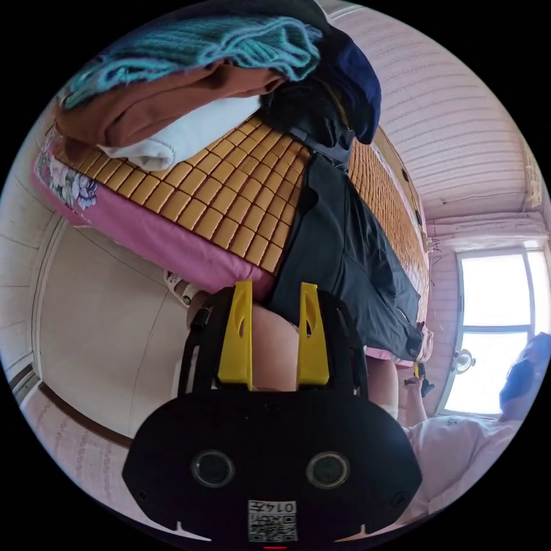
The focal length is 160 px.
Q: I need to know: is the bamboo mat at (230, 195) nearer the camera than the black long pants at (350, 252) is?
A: Yep
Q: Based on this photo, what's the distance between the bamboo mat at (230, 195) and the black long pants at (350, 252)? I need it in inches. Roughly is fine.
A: 10in
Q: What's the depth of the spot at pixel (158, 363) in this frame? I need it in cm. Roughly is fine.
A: 53cm
